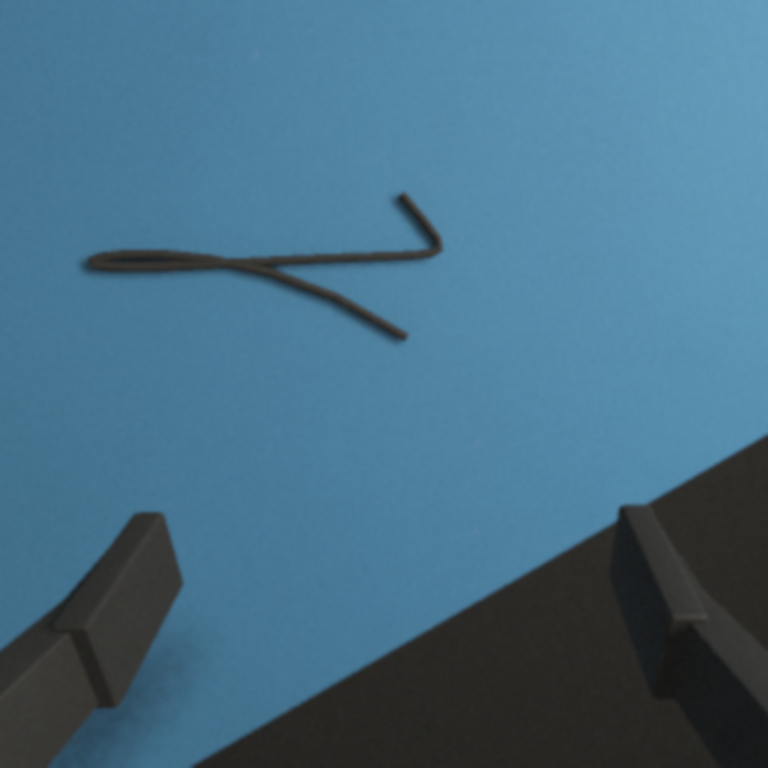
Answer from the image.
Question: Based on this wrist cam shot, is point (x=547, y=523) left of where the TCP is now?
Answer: No

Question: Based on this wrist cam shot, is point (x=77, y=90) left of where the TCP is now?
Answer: Yes

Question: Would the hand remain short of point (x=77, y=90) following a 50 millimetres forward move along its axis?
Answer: Yes

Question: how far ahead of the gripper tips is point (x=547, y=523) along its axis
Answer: 3.7 inches

